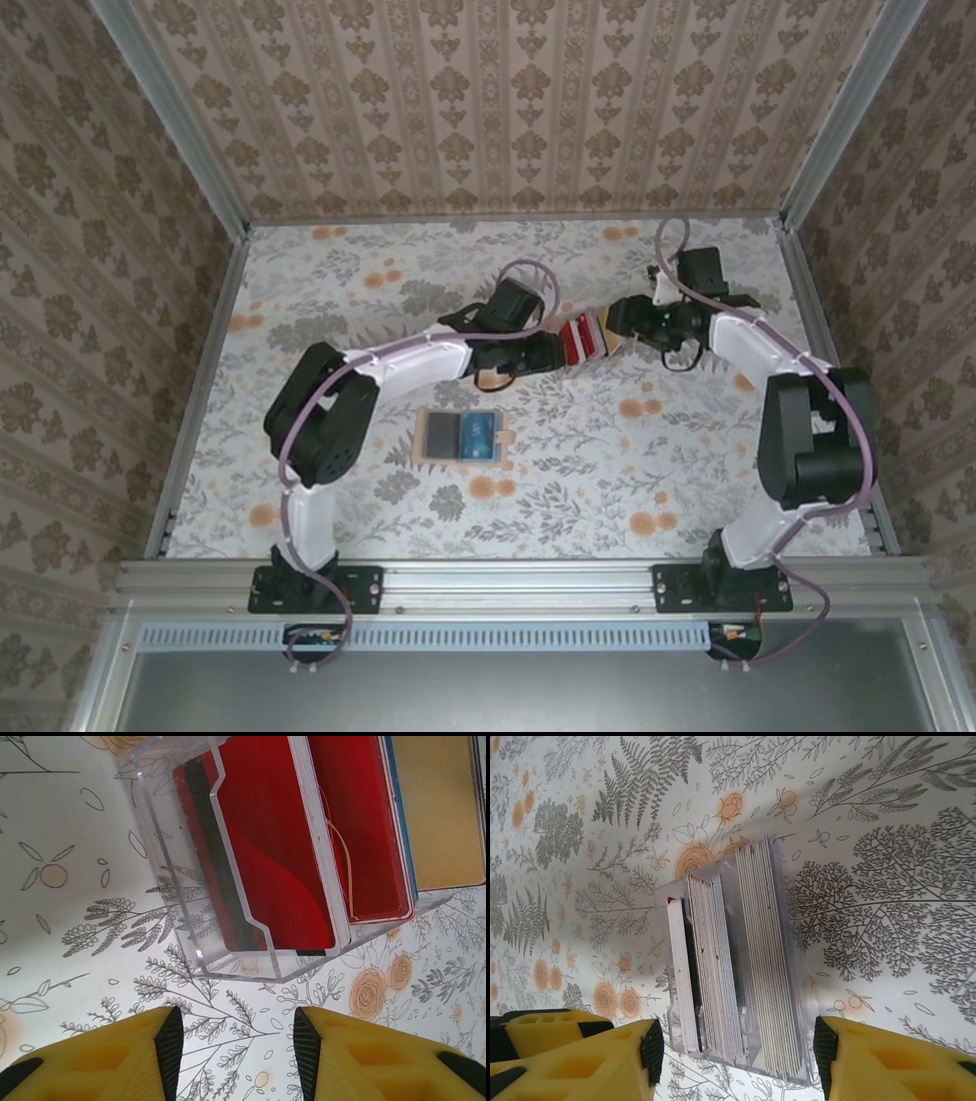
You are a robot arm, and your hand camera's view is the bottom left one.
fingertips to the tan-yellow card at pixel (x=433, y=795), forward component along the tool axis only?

Roughly 60 mm.

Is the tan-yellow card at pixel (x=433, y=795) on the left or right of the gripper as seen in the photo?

I'd say right.

